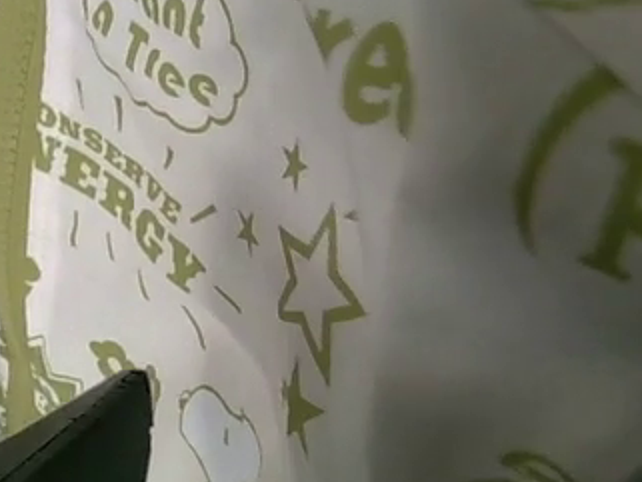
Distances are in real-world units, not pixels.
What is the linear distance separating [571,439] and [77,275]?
0.145m

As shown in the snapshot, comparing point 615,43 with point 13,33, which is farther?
point 13,33

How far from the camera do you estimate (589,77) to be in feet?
0.245

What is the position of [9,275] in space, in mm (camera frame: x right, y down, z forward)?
(-85, 9, 217)

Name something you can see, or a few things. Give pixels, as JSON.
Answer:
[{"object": "bag", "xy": [363, 315]}]

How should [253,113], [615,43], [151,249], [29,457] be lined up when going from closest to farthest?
1. [615,43]
2. [29,457]
3. [253,113]
4. [151,249]

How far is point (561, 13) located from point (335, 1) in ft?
0.092

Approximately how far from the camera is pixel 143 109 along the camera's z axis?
0.162 m

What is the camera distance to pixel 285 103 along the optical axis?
0.431ft

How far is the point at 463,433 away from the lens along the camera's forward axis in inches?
3.47

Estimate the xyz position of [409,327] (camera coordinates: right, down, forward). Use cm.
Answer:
(1.0, 1.0, 9.0)

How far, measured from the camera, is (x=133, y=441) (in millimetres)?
135

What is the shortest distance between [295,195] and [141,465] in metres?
0.055

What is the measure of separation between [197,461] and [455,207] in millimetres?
118

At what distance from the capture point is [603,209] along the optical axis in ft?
0.250

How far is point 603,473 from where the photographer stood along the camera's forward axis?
0.086m

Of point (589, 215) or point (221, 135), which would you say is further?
point (221, 135)

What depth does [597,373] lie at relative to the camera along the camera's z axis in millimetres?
80
